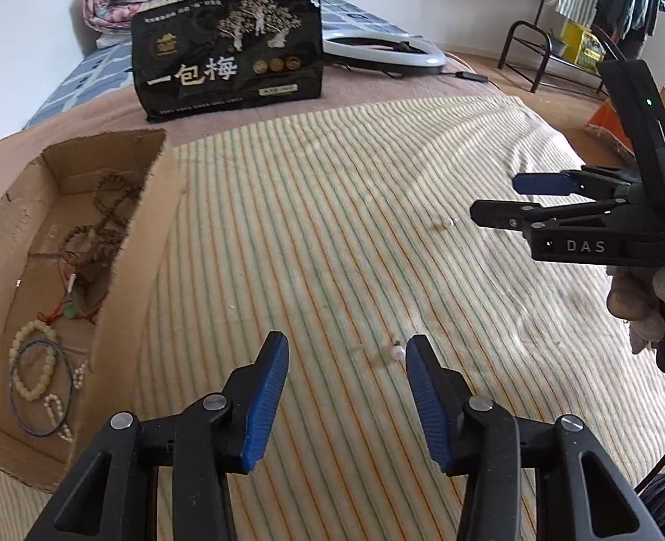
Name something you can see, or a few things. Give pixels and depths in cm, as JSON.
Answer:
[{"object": "cardboard box", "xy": [134, 265], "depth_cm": 16.7}]

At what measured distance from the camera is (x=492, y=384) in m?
0.179

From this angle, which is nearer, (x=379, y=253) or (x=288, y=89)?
(x=379, y=253)

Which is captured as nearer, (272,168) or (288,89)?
(272,168)

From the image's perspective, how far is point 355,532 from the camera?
130 mm

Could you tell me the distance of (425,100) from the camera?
1.250 ft

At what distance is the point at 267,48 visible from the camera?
308mm

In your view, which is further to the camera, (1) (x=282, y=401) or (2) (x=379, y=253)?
(2) (x=379, y=253)

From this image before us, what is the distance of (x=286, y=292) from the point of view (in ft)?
0.687

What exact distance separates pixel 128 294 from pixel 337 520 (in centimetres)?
17.1

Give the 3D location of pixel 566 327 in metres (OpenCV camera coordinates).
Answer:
(0.187, 0.048, 0.205)

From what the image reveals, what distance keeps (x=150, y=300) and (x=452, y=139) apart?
13.20 inches

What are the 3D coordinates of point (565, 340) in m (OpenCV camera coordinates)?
(0.181, 0.056, 0.198)

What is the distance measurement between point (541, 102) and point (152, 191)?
184.1 cm

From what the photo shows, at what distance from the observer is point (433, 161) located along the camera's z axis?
296mm

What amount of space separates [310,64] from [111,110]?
12.30 inches

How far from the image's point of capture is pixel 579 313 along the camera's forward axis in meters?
0.211

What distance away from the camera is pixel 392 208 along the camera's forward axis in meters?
0.256
